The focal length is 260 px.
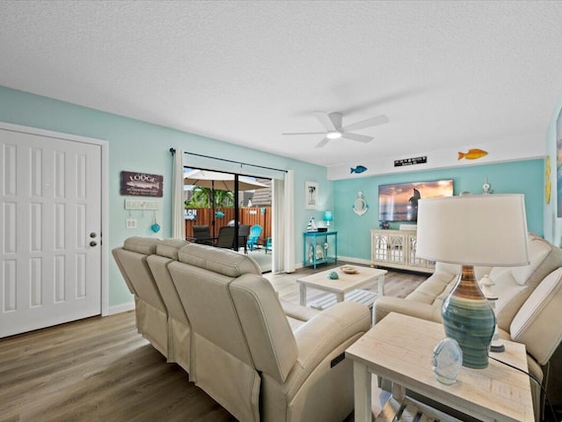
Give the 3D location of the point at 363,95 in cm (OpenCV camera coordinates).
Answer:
(84, -116, 265)

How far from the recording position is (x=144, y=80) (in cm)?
240

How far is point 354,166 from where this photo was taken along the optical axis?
6030mm

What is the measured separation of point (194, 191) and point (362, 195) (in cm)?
378

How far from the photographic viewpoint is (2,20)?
5.53 feet

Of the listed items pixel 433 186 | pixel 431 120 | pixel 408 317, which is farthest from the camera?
pixel 433 186

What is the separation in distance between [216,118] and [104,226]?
1850 millimetres

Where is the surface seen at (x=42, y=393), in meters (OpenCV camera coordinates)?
(-1.57, 1.21, 1.76)

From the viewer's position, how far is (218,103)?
2.85m

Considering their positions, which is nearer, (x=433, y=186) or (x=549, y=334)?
(x=549, y=334)

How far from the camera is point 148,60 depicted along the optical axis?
6.90ft

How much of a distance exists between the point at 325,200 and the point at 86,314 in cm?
500

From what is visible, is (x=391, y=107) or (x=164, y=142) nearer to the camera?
(x=391, y=107)

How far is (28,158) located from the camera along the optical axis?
2.65m

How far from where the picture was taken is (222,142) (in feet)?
14.1

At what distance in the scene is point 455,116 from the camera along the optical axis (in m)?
3.19

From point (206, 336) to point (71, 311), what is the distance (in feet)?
7.62

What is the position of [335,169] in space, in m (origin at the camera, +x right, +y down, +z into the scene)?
(1.32, -1.01, 6.37)

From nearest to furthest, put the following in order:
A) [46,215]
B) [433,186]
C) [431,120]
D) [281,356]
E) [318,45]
[281,356], [318,45], [46,215], [431,120], [433,186]

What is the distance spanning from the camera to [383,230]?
5.43 metres

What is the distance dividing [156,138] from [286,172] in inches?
102

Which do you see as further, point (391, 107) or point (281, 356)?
point (391, 107)

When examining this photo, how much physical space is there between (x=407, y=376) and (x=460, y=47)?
2158 mm
